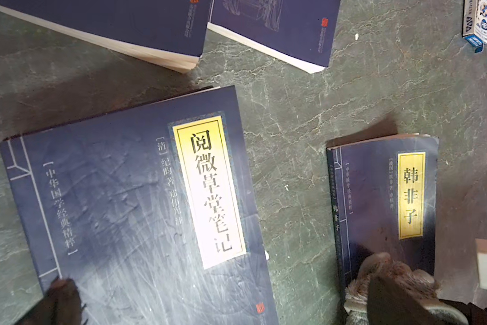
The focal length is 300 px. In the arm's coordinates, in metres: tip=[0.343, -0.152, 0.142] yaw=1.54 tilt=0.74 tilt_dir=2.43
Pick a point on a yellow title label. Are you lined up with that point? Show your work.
Yellow title label: pixel (199, 137)
Spot straight below the gripper: (146, 227)
Error right in the picture: about 0.029 m
Error up in the picture: about 0.049 m
Picture right, in the arm's axes = (cos(yaw), sin(yaw)) = (cos(1.54), sin(1.54)) = (0.031, 1.000)
Picture up, in the arm's axes = (-sin(yaw), cos(yaw)) = (-1.000, 0.031)
Move = error right * picture right + error up * picture up = 0.029 * (0.031, 1.000) + 0.049 * (-1.000, 0.031) = (-0.048, 0.031) m
Target = tip + move = (0.343, -0.152) + (-0.048, 0.031) = (0.295, -0.121) m
Distance to move = sqrt((-0.048)^2 + 0.031^2) = 0.057 m
Lined up (within 0.02 m)? 0.057 >= 0.02, so no
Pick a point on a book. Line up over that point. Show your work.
Book: pixel (131, 184)
Spot straight below the gripper: (146, 227)
Error right in the picture: about -0.009 m
Error up in the picture: about 0.024 m
Picture right, in the arm's axes = (cos(yaw), sin(yaw)) = (cos(1.54), sin(1.54)) = (0.031, 1.000)
Picture up, in the arm's axes = (-sin(yaw), cos(yaw)) = (-1.000, 0.031)
Move = error right * picture right + error up * picture up = -0.009 * (0.031, 1.000) + 0.024 * (-1.000, 0.031) = (-0.024, -0.008) m
Target = tip + move = (0.343, -0.152) + (-0.024, -0.008) = (0.319, -0.160) m
Distance to move = sqrt((-0.024)^2 + (-0.008)^2) = 0.025 m
Lined up to begin with (within 0.02 m)? 0.025 >= 0.02, so no
